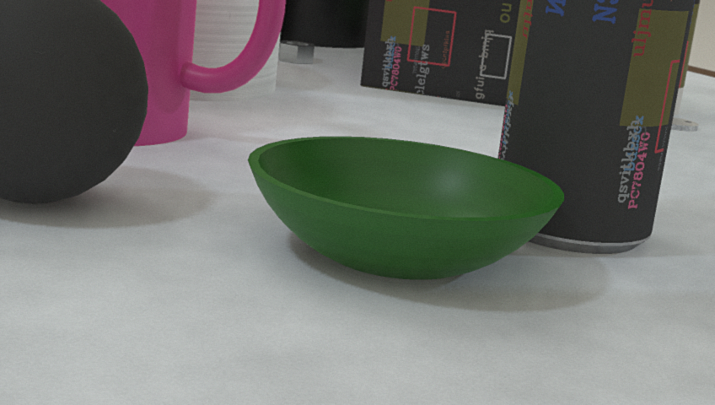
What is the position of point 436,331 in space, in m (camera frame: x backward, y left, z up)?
(-0.289, -0.019, -0.032)

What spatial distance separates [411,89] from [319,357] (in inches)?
14.29

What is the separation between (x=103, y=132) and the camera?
331 mm

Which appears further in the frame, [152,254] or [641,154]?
[641,154]

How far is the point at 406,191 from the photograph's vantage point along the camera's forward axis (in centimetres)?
37.4

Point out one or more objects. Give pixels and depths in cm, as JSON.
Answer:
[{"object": "nut", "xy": [296, 52], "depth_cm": 66.5}]

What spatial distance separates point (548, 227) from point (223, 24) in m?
0.221

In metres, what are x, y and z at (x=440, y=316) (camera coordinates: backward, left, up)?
(-0.299, -0.021, -0.029)

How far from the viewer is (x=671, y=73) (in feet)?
1.171

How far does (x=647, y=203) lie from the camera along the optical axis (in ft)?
1.206

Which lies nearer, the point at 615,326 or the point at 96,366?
the point at 96,366

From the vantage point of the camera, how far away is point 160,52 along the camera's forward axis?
1.423 feet

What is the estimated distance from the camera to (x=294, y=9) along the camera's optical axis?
73.8 cm

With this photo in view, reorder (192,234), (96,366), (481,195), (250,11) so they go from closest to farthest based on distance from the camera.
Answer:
(96,366) → (192,234) → (481,195) → (250,11)

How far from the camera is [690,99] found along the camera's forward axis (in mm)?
705

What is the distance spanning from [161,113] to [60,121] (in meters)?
0.121

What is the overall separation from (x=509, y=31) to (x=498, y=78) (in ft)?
0.081

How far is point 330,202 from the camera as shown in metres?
0.299
